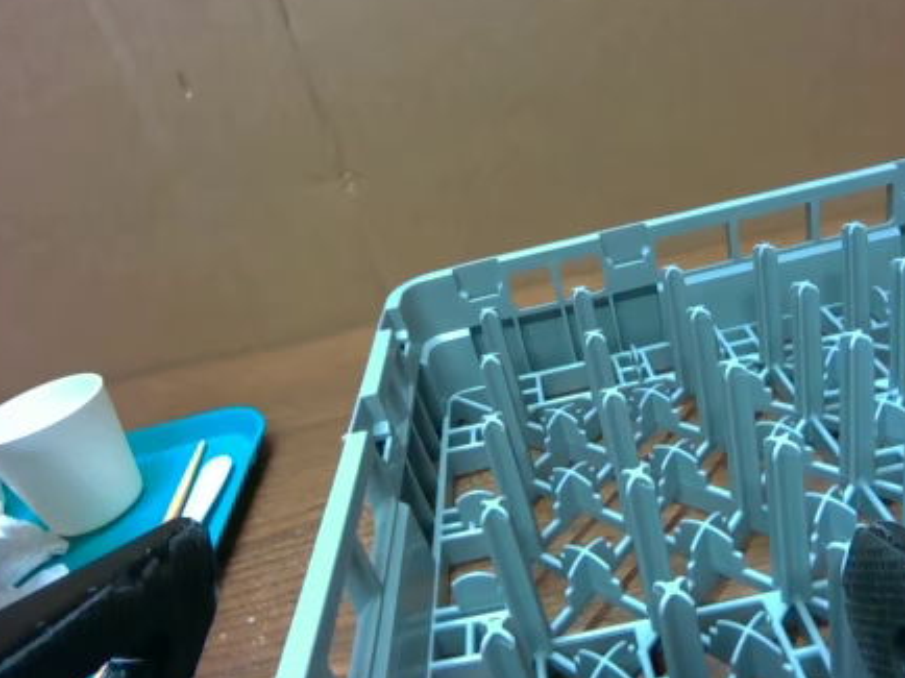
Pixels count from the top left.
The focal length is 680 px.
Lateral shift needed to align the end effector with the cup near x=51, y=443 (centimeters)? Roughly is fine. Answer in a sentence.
The left-right offset of the cup near x=51, y=443 with respect to the end effector is 28 centimeters left.
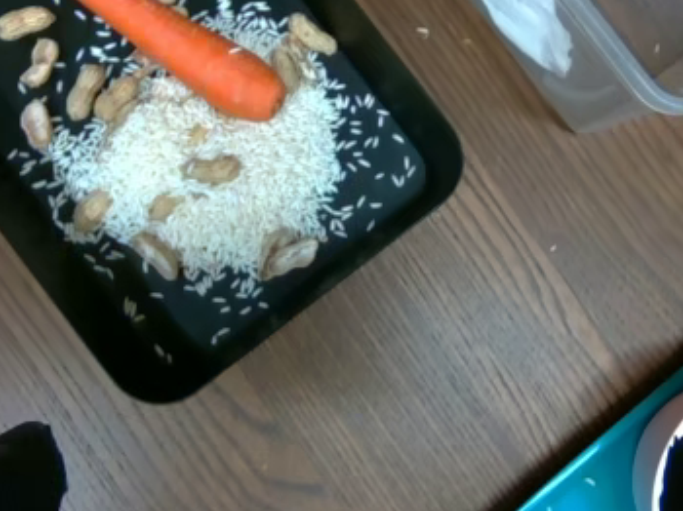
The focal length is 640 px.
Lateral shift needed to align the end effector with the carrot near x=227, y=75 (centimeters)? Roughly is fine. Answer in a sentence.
The left-right offset of the carrot near x=227, y=75 with respect to the end effector is 6 centimeters left.
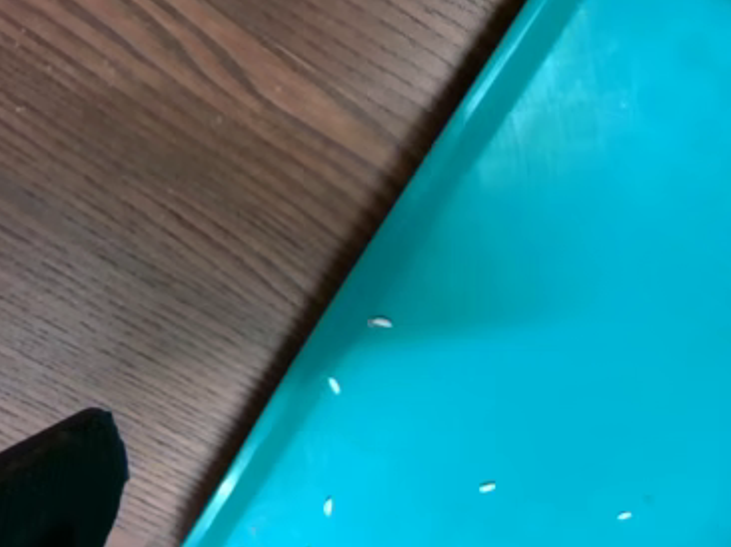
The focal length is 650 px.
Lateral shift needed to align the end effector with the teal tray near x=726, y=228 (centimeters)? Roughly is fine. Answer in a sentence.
The left-right offset of the teal tray near x=726, y=228 with respect to the end effector is 10 centimeters right.
